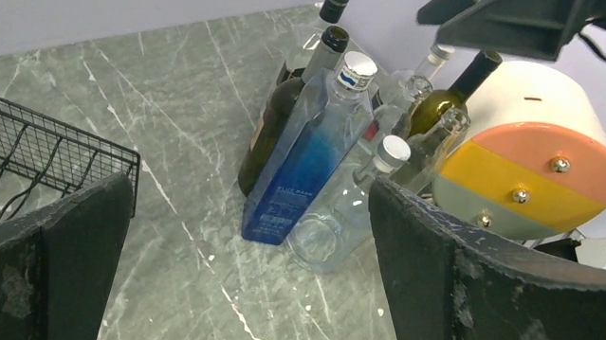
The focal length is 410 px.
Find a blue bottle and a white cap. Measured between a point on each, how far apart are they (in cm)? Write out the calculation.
Blue bottle: pixel (332, 114), depth ≈ 40.0 cm
White cap: pixel (357, 71), depth ≈ 35.9 cm
Offset across the image ≈ 3.9 cm
Depth offset = 40.0 − 35.9 = 4.1 cm
Distance = √(offset across the image² + depth offset²) = √(3.9² + 4.1²) = 5.7 cm
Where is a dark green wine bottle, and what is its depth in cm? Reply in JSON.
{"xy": [332, 47], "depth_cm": 42.5}
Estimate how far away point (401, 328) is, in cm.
11.2
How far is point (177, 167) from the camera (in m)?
0.611
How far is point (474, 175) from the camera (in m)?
0.610
